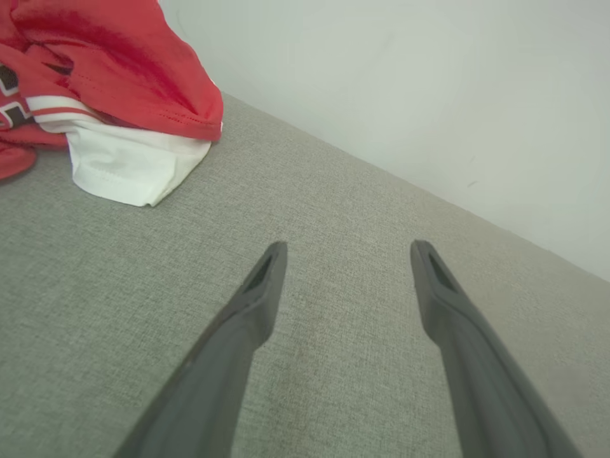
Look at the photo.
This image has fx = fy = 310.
<question>What's the camera depth reading for the point at (237, 220)? (in metres) Answer in JSON.</question>
<answer>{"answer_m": 0.245}</answer>
<question>Is the point at (67, 290) more remote from the camera than the point at (466, 274)? Answer in JSON.</question>
<answer>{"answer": false}</answer>
<question>Check whether the distance from the camera to the point at (478, 197) is below 1 m. Answer in JSON.</question>
<answer>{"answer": true}</answer>
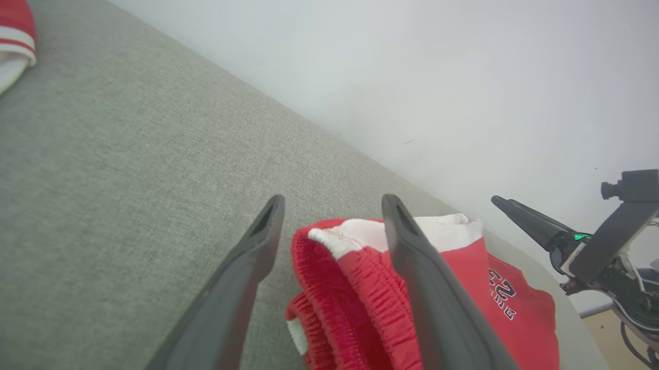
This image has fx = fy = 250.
<question>What's the camera depth reading for the point at (572, 107)? (in metres) Answer in JSON.</question>
<answer>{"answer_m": 0.430}</answer>
<question>Is the point at (241, 24) more remote from the camera than the point at (579, 189)? Answer in JSON.</question>
<answer>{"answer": false}</answer>
<question>Check whether the distance from the camera to the point at (229, 314) is below 0.09 m. Answer in JSON.</question>
<answer>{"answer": true}</answer>
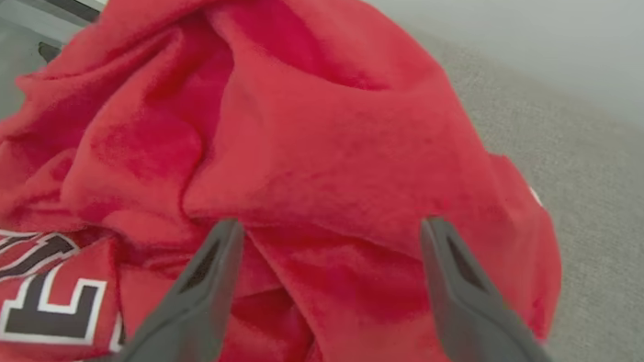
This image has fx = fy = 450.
<question>What's the camera depth reading for the point at (154, 50)? (in metres) Answer in JSON.</question>
<answer>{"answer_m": 0.153}</answer>
<question>Is the point at (70, 237) more remote from the camera than the point at (480, 41)? Answer in JSON.</question>
<answer>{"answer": false}</answer>
<question>Check whether the distance from the camera to the point at (468, 325) is below 0.1 m. Answer in JSON.</question>
<answer>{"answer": true}</answer>
